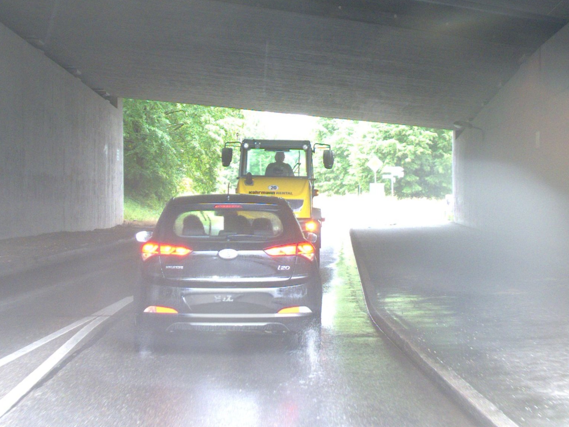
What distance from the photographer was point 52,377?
10.4m

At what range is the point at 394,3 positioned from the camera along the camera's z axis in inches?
1314

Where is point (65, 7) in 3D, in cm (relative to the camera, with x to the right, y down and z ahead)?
(-564, -527, 3308)

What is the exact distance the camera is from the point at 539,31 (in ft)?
120

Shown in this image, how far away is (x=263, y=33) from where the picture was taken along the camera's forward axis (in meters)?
36.2

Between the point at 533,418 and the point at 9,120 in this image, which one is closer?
the point at 533,418

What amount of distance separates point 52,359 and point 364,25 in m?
24.4

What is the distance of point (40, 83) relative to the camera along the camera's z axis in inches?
1405

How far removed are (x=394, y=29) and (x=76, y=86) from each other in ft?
36.4

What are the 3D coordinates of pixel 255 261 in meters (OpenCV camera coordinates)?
(-0.25, 0.41, 11.09)

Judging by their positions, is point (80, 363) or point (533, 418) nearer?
point (533, 418)

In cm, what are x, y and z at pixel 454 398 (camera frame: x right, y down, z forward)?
(124, 134, 946)

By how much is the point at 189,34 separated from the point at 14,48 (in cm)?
577

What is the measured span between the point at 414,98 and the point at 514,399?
134ft

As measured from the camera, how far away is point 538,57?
127ft

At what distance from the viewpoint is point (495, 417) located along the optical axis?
8.09m

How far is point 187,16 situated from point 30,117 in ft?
16.7

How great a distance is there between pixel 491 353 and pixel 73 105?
101 feet

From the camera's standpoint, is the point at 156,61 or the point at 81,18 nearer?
the point at 81,18

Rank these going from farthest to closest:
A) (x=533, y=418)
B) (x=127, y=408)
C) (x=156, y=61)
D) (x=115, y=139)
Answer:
(x=115, y=139), (x=156, y=61), (x=127, y=408), (x=533, y=418)

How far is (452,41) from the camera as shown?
121 ft

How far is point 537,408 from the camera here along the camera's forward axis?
334 inches

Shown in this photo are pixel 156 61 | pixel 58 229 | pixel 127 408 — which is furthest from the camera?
pixel 156 61
